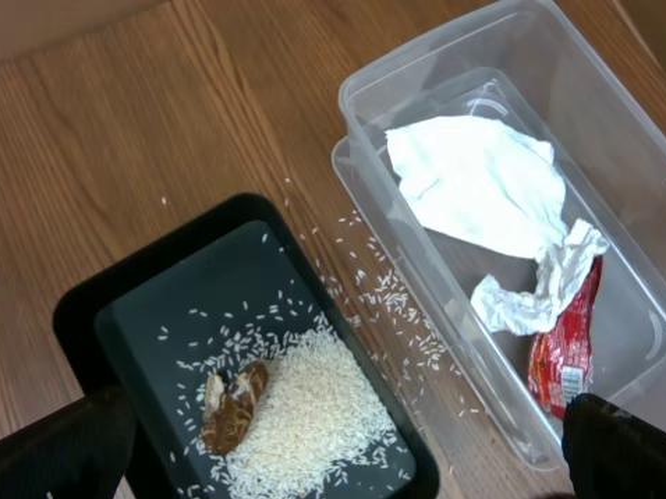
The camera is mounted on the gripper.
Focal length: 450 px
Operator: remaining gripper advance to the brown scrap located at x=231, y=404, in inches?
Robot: 7.3 inches in the pointing direction.
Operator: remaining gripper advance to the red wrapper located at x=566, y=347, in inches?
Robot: 8.6 inches in the pointing direction.
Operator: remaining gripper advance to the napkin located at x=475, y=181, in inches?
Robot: 12.1 inches in the pointing direction.
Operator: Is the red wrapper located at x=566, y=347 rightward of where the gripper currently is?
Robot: Yes.
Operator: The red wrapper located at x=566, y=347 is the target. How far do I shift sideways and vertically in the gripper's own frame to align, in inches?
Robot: It's 6.8 inches to the right and 6.1 inches down in the gripper's frame.
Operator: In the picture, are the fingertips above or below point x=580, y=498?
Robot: In the picture, the fingertips are above point x=580, y=498.
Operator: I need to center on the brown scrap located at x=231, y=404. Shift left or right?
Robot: Left!
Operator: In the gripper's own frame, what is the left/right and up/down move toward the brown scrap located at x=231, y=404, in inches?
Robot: To center the brown scrap located at x=231, y=404 on the tool axis, the gripper moves 3.6 inches to the left and 7.1 inches down.
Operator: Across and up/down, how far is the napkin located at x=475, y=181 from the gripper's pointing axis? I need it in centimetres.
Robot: To center the napkin located at x=475, y=181 on the tool axis, the gripper moves 10.7 centimetres to the right and 4.5 centimetres down.
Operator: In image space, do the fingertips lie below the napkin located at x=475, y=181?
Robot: Yes.
